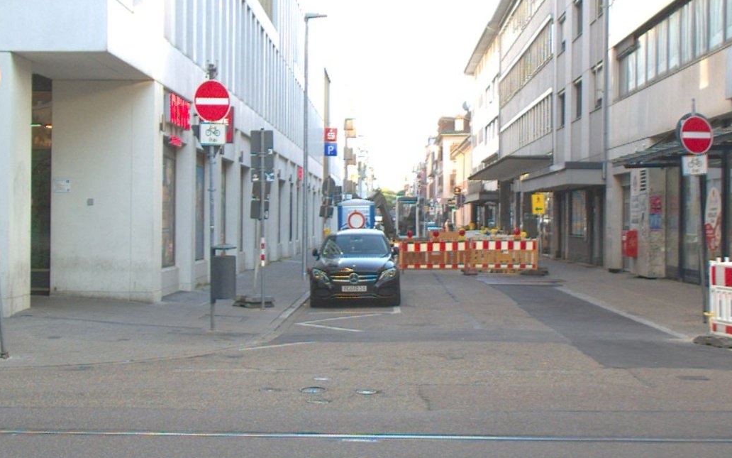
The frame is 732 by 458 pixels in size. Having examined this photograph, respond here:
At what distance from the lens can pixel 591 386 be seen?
11042 mm

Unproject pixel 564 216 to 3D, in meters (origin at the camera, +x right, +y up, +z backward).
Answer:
(8.10, 0.49, -46.75)

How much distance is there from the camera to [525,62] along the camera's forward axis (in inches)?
2361

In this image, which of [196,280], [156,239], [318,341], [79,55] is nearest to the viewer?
[318,341]

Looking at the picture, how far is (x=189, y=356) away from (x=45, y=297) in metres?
7.46

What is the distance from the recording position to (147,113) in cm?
2056

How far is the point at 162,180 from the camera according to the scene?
21139mm

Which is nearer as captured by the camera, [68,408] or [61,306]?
[68,408]

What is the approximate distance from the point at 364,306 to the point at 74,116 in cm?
648

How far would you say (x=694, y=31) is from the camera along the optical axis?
2732 centimetres

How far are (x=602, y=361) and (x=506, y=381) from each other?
2.26 metres

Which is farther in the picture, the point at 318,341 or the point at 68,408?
the point at 318,341

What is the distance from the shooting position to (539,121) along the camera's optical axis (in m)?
54.9

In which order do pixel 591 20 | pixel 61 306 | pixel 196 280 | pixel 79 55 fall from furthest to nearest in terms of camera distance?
1. pixel 591 20
2. pixel 196 280
3. pixel 61 306
4. pixel 79 55

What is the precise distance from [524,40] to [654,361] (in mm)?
48652

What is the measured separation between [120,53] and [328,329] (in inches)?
204

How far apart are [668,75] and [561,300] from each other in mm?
7739

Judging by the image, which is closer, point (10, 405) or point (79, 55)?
point (10, 405)

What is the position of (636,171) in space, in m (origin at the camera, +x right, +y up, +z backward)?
(7.68, 1.56, -32.53)

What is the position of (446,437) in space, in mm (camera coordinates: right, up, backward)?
(590, -1456, -8450)

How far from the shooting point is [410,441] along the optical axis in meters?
8.21

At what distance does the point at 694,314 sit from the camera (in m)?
20.1

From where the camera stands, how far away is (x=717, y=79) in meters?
24.7
